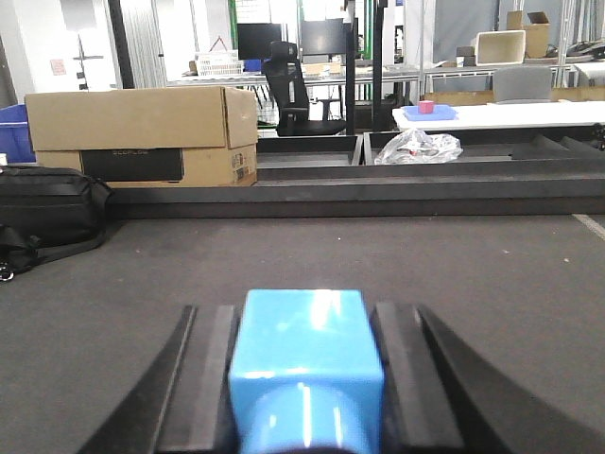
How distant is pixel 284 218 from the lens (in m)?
1.027

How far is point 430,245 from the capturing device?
0.860 metres

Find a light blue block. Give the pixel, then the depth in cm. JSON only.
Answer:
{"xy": [304, 351], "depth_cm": 9.1}

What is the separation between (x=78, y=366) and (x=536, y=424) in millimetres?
649

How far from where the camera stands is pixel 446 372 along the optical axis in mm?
87

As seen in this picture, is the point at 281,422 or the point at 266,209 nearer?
the point at 281,422

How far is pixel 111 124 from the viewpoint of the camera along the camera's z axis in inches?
40.67

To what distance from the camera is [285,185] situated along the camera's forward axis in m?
1.003

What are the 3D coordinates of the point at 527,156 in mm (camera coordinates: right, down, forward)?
(774, -193, 1617)

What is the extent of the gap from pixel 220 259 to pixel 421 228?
0.397 meters

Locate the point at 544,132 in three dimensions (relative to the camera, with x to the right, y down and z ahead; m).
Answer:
(0.953, -0.313, 1.847)

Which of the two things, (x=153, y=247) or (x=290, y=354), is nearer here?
(x=290, y=354)

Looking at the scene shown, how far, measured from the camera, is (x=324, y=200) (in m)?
1.003

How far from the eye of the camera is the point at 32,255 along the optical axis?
0.884 m

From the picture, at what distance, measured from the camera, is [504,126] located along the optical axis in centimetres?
186.9

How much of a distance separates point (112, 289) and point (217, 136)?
1.295 ft

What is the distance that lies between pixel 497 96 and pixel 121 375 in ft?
9.895

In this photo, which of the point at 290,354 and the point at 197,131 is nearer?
the point at 290,354
